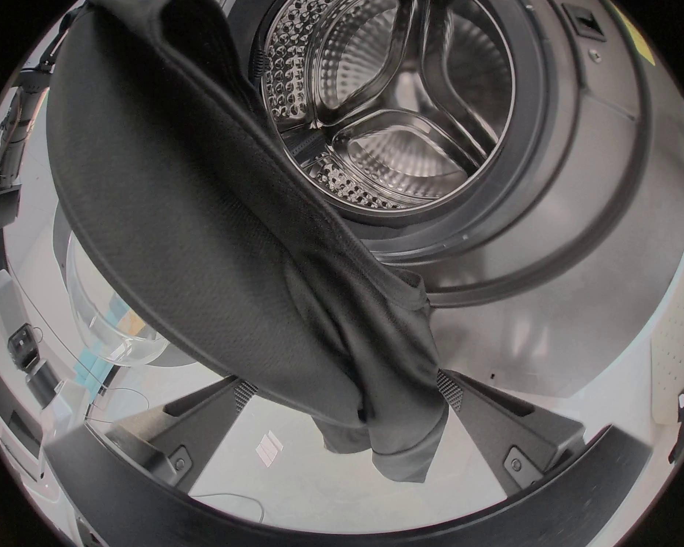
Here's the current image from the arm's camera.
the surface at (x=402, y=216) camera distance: 233 mm.
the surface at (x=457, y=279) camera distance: 166 mm.
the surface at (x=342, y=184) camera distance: 457 mm.
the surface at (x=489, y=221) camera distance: 113 mm.
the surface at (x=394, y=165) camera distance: 406 mm.
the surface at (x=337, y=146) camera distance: 446 mm.
